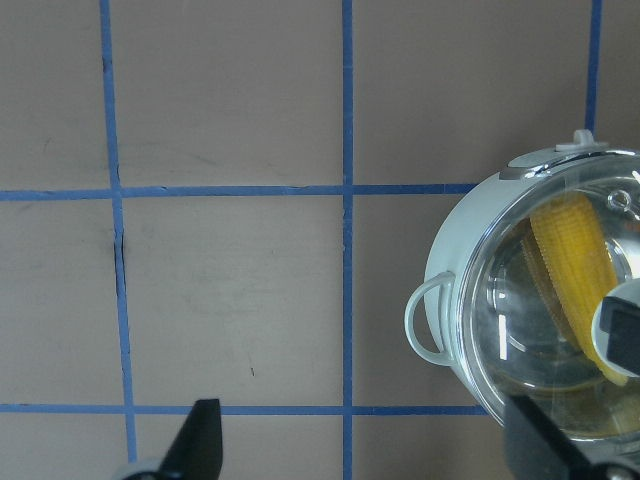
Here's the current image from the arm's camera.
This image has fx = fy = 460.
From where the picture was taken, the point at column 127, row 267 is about 49.1 cm away.
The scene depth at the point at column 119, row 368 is 50.5 cm.
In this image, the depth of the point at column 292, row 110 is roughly 46.6 cm.
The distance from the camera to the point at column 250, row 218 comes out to 48.0 cm.
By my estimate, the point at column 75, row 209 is 48.4 cm from the camera.
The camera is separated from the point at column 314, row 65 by 45.9 cm.
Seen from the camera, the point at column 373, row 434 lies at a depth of 50.6 cm.
